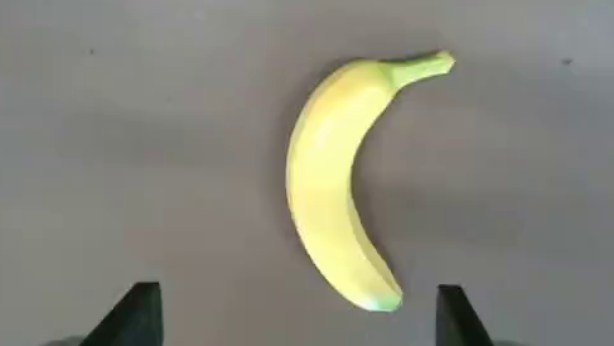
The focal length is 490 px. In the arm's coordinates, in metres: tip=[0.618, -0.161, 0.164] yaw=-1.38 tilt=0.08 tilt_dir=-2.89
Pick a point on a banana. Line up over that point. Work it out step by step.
Banana: at (346, 177)
Spot straight below the gripper: (316, 172)
Gap right in the image ≈ 0.017 m
Gap up in the image ≈ -0.004 m
Image right, in the arm's axes = (cos(yaw), sin(yaw)) = (cos(-1.38), sin(-1.38)) = (0.190, -0.982)
Image up, in the arm's axes = (-sin(yaw), cos(yaw)) = (0.982, 0.190)
Move = gap right × image right + gap up × image up = 0.017 × (0.190, -0.982) + (-0.004) × (0.982, 0.190) = (-0.001, -0.017) m
New position = tip + move = (0.618, -0.161) + (-0.001, -0.017) = (0.617, -0.178) m
Length of the move = √((-0.001)² + (-0.017)²) = 0.017 m
Lined up before the move (within 0.02 m)? 0.017 < 0.02, so yes
